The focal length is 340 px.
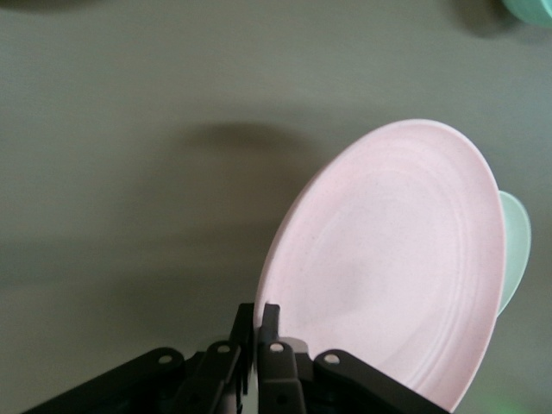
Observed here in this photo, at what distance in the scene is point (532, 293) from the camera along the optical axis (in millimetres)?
444

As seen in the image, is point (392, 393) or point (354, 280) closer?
point (392, 393)

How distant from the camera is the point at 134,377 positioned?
102 mm

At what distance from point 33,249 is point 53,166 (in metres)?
0.058

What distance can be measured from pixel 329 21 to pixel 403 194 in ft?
0.479

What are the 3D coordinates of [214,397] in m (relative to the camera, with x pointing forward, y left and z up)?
(0.088, 0.017, -0.050)

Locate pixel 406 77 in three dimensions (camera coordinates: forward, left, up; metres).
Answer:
(0.286, -0.110, 0.115)

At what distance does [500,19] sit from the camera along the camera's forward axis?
305 mm

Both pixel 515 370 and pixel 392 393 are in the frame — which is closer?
pixel 392 393

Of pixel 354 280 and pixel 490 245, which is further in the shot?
pixel 490 245

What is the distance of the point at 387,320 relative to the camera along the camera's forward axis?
0.215 metres

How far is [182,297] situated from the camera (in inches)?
10.55

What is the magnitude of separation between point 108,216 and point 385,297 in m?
0.193

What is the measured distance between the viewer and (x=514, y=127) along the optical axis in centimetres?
35.0

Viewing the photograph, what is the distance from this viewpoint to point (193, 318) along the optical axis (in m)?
0.277

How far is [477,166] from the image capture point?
0.199 m

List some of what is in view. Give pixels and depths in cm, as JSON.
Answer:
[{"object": "pink plate", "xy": [388, 268], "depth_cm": 20.6}]

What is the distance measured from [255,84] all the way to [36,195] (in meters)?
0.163
